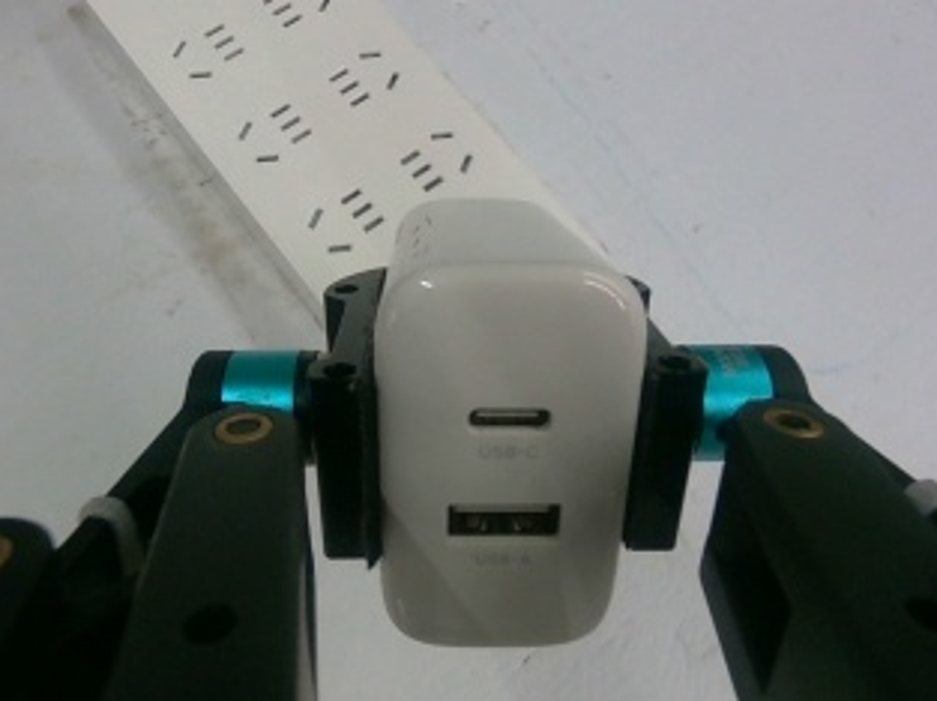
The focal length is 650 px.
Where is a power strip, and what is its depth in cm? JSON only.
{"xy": [333, 127], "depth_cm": 22.6}
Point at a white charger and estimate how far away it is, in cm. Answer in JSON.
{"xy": [510, 322], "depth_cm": 8.1}
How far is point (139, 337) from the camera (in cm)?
23.3
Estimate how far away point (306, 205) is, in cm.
21.8
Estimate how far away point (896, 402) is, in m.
0.241
